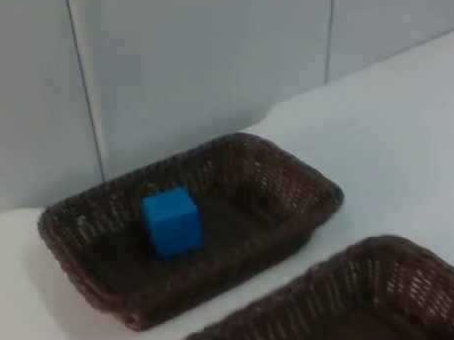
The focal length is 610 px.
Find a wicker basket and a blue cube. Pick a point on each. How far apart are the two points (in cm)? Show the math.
Wicker basket: at (262, 201), depth ≈ 72.1 cm
Blue cube: at (170, 212), depth ≈ 63.1 cm
Difference in the image plane ≈ 10.8 cm
Depth difference = 72.1 − 63.1 = 9.0 cm
Straight-line distance = √(difference in the image plane² + depth difference²) = √(10.8² + 9.0²) = 14.1 cm
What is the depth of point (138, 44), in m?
0.757
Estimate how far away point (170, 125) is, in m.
0.850
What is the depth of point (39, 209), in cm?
77.7
